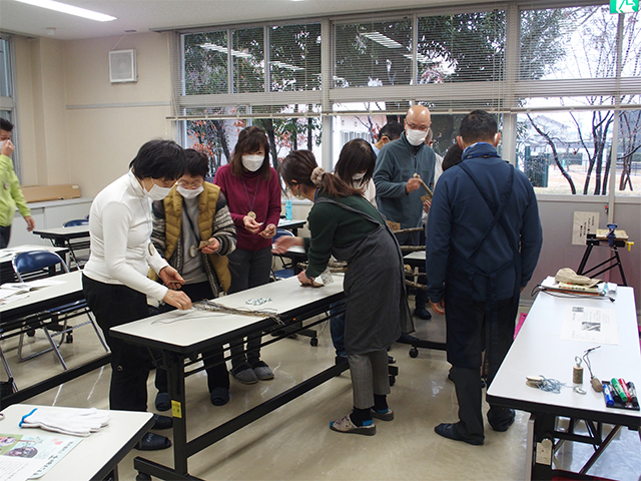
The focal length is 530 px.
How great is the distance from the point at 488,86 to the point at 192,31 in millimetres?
3710

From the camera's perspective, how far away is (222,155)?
271 inches

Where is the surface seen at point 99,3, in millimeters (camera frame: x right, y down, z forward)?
(-2263, -2427, 5414)

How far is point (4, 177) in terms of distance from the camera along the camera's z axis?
179 inches

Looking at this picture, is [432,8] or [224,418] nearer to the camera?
[224,418]

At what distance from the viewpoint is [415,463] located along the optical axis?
2463 mm

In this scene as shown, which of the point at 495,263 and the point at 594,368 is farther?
the point at 495,263

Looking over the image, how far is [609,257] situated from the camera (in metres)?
5.05

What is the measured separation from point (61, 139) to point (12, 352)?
4.34 metres

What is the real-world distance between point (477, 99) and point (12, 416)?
198 inches

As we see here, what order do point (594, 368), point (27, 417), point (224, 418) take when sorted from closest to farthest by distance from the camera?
point (27, 417) < point (594, 368) < point (224, 418)

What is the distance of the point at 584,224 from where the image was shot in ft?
16.9

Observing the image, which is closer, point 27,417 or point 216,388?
point 27,417

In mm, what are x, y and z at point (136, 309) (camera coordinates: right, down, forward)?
(-829, 309, 2383)

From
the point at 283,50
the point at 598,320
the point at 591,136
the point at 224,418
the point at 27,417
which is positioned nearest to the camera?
the point at 27,417

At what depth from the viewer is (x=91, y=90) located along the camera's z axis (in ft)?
23.9

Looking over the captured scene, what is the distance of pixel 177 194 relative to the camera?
9.11ft

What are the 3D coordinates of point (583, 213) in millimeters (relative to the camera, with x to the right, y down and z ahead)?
(2572, -260, 5168)

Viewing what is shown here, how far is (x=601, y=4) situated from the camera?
4941 mm

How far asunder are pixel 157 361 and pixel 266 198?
4.43 feet

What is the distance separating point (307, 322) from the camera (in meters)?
4.85

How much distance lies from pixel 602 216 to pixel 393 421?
346 cm

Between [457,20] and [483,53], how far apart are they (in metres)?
0.45
